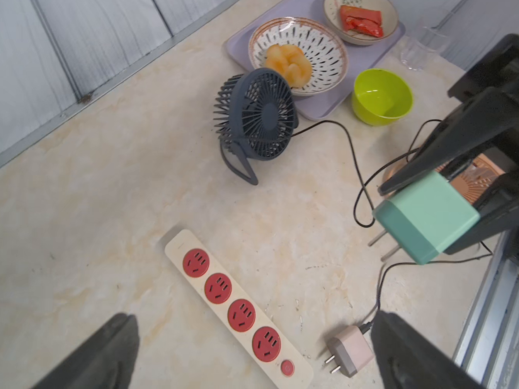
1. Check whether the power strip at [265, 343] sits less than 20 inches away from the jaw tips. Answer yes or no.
yes
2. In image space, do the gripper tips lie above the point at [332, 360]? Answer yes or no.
Yes.
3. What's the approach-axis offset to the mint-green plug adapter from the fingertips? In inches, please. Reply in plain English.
Depth-wise, along the approach, the mint-green plug adapter lies in front of the fingers by 2.5 inches.
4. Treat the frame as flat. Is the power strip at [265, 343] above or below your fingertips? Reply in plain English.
In the frame, the power strip at [265, 343] is below the fingertips.
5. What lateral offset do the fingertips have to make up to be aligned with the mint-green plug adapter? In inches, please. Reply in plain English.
The side offset from the fingertips to the mint-green plug adapter works out to 4.2 inches to the right.
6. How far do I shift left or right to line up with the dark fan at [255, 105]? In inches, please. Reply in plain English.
The off-center distance of the dark fan from the gripper centerline is 0.6 inches to the right.
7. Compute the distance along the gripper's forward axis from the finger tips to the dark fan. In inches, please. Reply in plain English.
The axial distance from the jaws to the dark fan is 12.4 inches.
